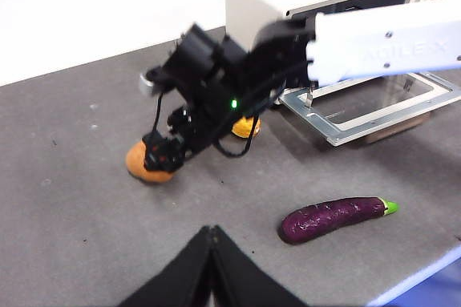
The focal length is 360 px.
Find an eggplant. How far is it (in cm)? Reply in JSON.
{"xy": [312, 221], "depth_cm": 46.2}
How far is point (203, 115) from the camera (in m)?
0.424
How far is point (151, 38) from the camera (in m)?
0.932
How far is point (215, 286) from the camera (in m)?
0.109
